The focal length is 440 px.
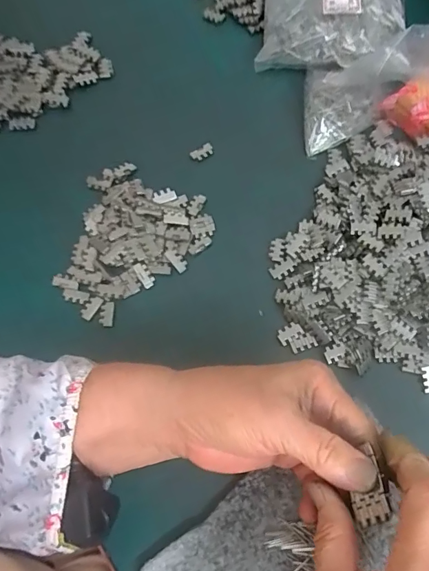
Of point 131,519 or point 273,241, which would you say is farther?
point 273,241

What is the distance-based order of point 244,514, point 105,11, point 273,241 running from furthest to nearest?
point 105,11 → point 273,241 → point 244,514

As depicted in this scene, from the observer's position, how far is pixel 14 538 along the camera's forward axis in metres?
0.239

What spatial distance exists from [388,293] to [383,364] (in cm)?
5.4

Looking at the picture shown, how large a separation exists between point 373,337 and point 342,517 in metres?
0.147

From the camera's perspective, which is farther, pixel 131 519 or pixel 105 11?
pixel 105 11

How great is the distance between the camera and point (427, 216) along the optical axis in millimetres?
322

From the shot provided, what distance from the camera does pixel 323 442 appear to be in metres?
0.200

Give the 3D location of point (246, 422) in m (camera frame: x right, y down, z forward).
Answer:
(0.017, 0.070, 0.210)

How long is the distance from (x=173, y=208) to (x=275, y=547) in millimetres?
272

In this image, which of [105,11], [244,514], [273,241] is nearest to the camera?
[244,514]

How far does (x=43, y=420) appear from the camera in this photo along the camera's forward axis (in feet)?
0.813

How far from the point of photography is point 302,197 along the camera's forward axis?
374 millimetres

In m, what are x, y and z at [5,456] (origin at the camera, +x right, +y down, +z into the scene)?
(-0.113, 0.097, 0.249)

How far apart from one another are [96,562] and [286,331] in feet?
0.710

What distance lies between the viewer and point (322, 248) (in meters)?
0.344

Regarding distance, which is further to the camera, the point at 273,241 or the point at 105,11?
the point at 105,11

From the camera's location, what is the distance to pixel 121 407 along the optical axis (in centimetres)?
24.9

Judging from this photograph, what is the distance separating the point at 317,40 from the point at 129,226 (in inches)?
9.33

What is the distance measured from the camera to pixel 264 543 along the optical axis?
0.259 m

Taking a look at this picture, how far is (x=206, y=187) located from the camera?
15.50 inches

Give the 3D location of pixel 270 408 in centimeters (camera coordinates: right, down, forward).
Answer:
(2.9, 6.3, 21.1)

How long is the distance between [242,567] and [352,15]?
0.454 metres
